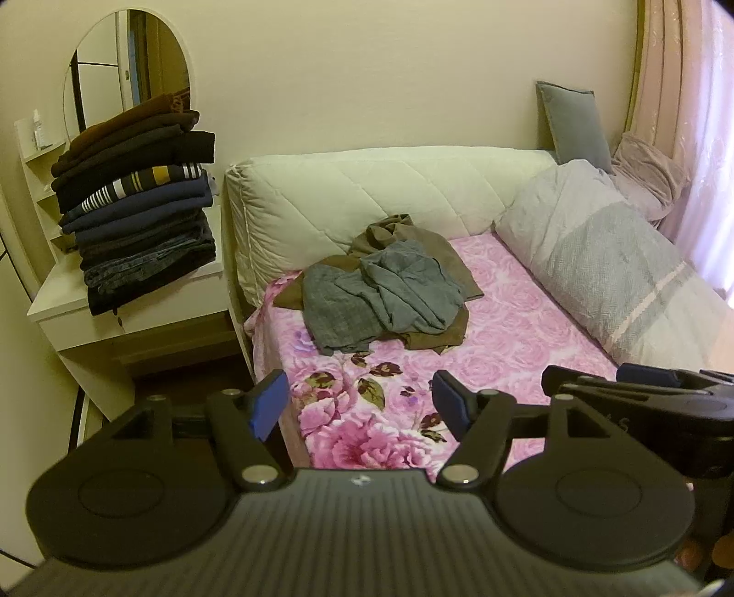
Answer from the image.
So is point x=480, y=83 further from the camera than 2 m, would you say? nope
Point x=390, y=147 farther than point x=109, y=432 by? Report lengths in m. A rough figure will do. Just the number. 0.94
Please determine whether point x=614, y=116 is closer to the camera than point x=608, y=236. nope
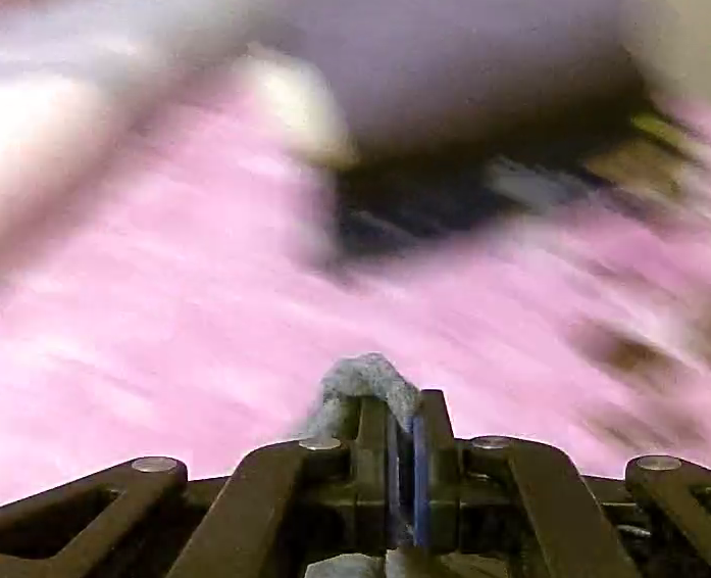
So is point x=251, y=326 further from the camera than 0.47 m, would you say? yep
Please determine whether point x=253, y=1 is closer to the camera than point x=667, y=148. nope
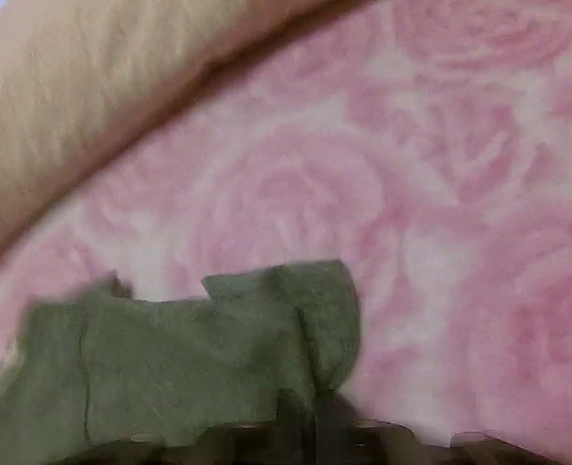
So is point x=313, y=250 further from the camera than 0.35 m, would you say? nope
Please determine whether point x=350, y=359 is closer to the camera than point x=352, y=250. yep
